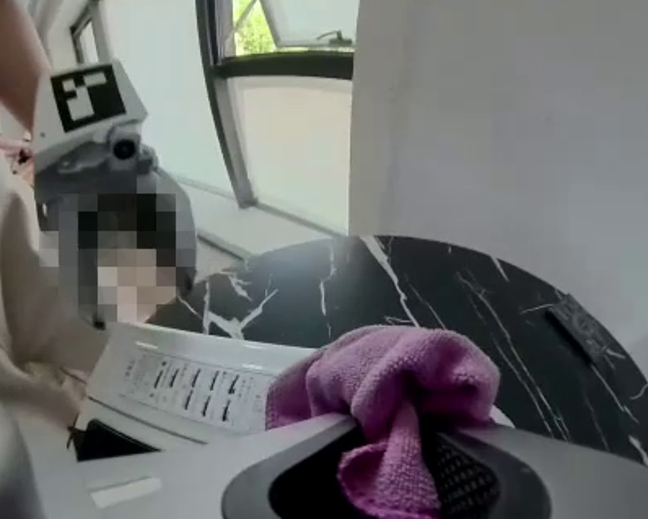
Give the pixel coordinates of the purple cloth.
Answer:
(394, 384)

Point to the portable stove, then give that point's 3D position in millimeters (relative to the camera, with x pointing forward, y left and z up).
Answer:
(183,378), at (159, 103, -80)

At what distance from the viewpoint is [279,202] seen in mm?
1540

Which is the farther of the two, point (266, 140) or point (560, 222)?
point (266, 140)

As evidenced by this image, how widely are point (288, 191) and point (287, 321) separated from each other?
1226mm

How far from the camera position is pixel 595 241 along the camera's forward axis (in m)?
0.35

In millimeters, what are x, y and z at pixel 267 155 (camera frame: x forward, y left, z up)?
(1336, 316, 562)

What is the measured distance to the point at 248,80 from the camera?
108.6 cm

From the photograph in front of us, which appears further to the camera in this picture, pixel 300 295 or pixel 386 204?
pixel 386 204

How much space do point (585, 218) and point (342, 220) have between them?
3.439ft

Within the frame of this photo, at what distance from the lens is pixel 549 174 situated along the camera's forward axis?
36.1cm

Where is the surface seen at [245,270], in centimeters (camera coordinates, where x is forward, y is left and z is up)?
(34.7, 11.0, -1.5)

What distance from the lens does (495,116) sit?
1.223ft

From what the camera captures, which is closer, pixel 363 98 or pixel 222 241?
pixel 363 98

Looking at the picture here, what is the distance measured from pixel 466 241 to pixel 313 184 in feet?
2.85

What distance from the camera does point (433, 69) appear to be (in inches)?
15.34

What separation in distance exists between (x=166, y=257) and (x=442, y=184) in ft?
1.81

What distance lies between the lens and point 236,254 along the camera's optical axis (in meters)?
1.41

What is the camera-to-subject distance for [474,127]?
16.19 inches
